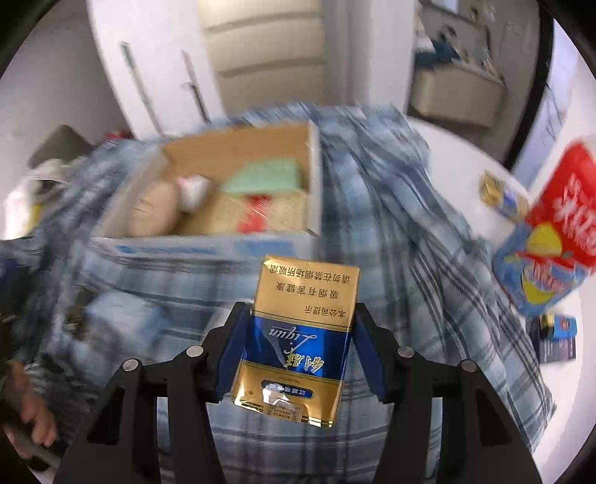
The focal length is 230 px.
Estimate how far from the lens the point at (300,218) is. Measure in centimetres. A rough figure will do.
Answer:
19cm.
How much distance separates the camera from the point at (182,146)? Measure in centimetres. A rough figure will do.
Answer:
29cm.
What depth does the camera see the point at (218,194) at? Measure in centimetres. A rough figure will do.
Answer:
25cm.
